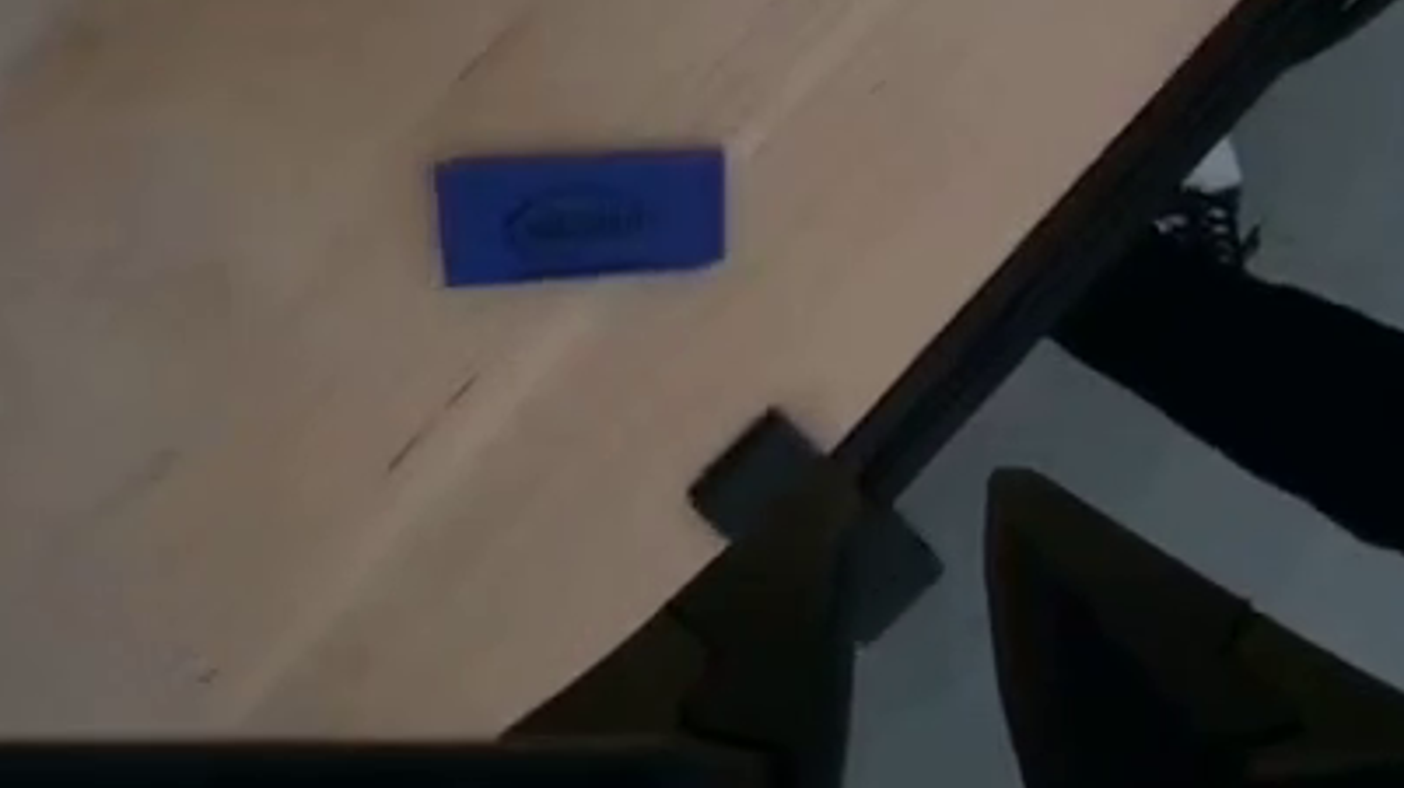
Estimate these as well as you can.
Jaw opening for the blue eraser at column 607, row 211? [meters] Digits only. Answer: 0.021
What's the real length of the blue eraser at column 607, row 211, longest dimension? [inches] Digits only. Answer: 1.9
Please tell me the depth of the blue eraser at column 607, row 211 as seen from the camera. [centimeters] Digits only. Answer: 19.6
